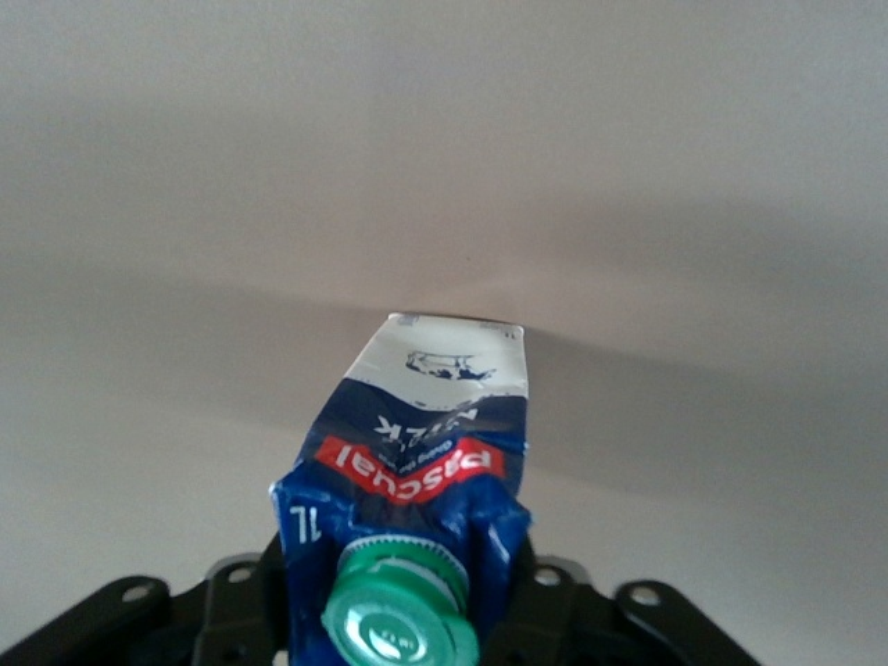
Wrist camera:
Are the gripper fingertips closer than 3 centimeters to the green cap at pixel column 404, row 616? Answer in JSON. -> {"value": false}
